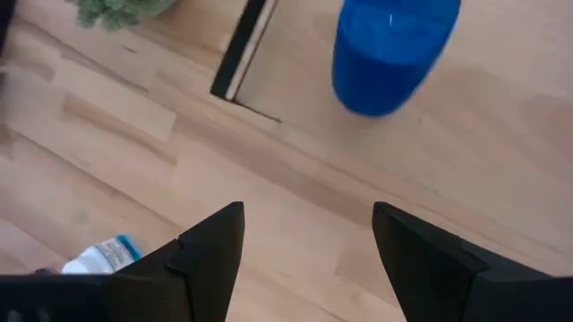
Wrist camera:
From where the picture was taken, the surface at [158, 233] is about 15.7 inches away.
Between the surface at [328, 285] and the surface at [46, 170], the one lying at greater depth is the surface at [46, 170].
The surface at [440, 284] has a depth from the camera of 2.7 inches.
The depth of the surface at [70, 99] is 16.4 inches.
